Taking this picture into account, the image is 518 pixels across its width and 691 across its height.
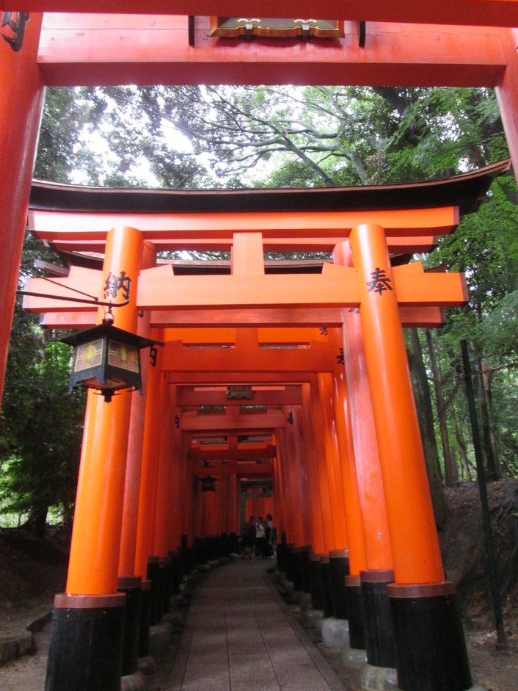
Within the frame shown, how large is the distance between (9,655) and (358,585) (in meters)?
4.75

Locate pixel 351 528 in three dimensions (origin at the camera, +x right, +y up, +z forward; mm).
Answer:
(1189, -2358, 6841)

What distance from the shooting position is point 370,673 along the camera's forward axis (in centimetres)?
546

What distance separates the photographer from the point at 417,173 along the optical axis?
39.5 feet

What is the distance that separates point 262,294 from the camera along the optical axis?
5772 mm

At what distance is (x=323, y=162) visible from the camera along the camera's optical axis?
1611 centimetres

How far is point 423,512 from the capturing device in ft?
16.0

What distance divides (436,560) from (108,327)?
3571mm

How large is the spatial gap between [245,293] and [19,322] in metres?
5.51

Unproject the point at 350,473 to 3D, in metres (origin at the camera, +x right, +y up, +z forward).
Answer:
(1.24, -1.73, 7.18)

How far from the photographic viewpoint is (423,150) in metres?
9.90

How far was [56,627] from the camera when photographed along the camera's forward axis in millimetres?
4679

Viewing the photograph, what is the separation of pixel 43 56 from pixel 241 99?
12.3 m

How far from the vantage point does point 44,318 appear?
25.0ft

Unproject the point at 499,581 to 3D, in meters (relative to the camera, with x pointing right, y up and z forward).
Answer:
(4.13, -4.05, 9.11)

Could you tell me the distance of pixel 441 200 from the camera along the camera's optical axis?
644 centimetres

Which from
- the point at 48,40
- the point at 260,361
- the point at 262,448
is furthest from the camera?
the point at 262,448

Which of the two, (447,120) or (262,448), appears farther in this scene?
(262,448)

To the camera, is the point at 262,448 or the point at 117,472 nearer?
the point at 117,472

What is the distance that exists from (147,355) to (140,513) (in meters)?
2.10

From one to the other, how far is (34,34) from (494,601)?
27.3 ft

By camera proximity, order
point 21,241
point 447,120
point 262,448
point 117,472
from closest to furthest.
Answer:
point 21,241 → point 117,472 → point 447,120 → point 262,448

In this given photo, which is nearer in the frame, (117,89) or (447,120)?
(447,120)
